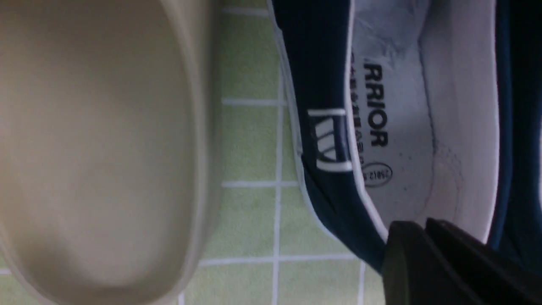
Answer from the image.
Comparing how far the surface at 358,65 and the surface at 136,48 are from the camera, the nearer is the surface at 136,48.
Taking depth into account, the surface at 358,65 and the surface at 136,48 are 0.095 meters apart.
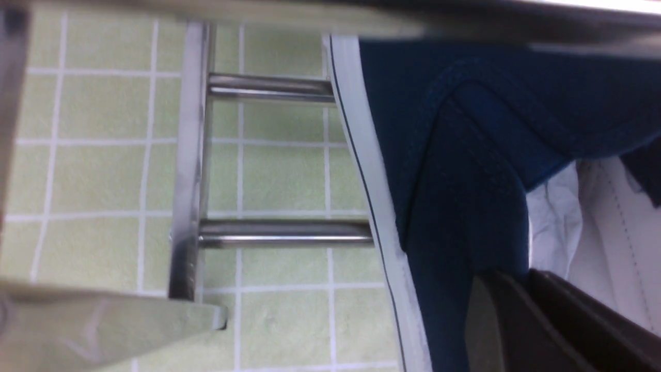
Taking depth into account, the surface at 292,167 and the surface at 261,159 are 0.018 meters apart.
